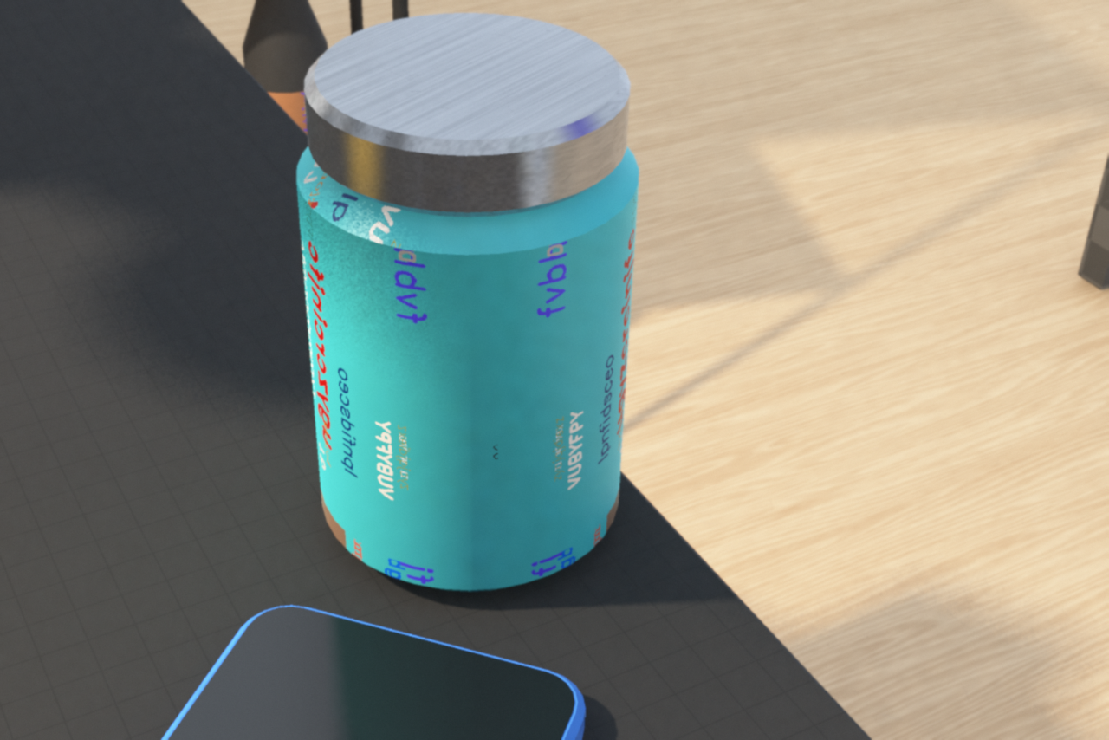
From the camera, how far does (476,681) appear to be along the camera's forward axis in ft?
0.961

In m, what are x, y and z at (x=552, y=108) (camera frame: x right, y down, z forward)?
(0.000, -0.046, 0.274)

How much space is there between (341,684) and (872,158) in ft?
5.590

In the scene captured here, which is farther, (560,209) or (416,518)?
(416,518)

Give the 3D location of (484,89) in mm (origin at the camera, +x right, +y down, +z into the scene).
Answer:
(-13, -51, 280)

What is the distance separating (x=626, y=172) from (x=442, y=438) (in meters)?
0.061

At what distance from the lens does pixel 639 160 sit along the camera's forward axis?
1886 mm

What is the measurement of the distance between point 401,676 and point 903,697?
0.944 metres

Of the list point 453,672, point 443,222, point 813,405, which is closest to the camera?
point 443,222

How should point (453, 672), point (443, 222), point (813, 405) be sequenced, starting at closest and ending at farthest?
point (443, 222) < point (453, 672) < point (813, 405)

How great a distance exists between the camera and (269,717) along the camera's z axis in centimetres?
28.4

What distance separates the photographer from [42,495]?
34.7 cm

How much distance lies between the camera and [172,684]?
0.989ft

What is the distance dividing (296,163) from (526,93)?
0.216 m

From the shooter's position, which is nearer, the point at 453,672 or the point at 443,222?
the point at 443,222

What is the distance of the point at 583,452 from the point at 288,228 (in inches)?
6.77

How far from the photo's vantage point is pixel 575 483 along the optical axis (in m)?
0.312

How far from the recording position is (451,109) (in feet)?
0.896

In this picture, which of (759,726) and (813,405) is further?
(813,405)

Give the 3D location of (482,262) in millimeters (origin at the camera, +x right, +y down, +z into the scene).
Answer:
(-13, -19, 272)

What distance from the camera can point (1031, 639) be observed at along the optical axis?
1.225 meters

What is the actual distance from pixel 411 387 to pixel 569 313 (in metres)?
0.033

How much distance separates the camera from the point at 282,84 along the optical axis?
1.083 meters
